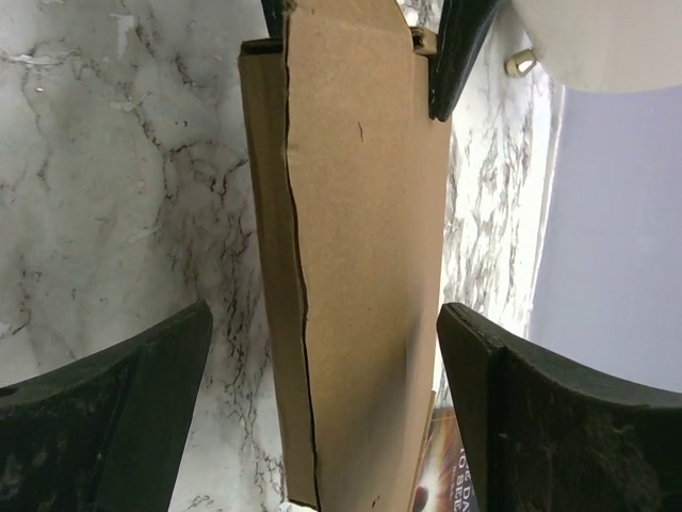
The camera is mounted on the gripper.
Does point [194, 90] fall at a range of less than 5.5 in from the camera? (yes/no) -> no
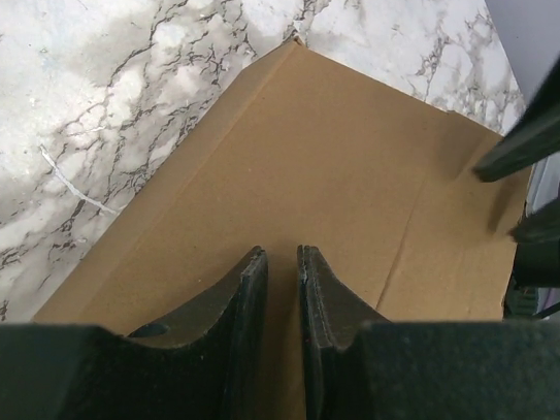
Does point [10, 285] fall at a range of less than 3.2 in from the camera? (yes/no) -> no
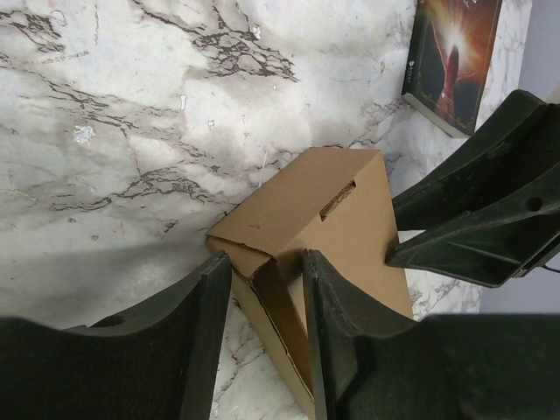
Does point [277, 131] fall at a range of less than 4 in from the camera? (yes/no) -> no
